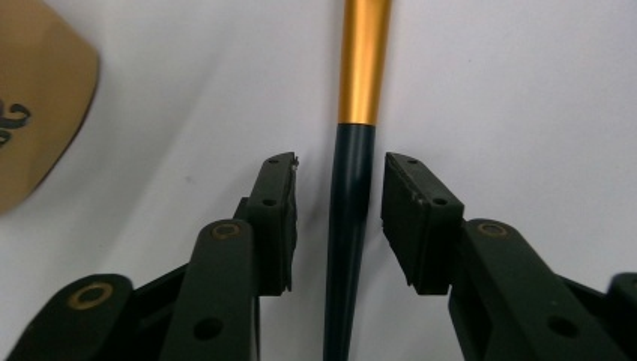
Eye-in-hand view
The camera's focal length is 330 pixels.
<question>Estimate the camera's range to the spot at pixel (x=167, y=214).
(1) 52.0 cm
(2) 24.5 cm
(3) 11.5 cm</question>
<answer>(3)</answer>
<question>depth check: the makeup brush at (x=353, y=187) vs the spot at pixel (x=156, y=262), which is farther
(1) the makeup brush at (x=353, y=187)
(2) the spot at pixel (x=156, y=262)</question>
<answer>(2)</answer>
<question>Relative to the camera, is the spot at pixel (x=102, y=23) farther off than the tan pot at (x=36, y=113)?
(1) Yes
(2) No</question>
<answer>(1)</answer>
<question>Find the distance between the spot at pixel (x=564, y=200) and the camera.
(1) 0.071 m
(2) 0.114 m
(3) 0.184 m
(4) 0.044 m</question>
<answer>(2)</answer>
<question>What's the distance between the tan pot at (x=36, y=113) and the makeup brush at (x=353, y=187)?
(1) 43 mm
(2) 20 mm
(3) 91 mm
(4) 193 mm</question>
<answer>(3)</answer>
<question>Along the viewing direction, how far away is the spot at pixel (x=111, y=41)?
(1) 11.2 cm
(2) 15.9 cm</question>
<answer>(1)</answer>
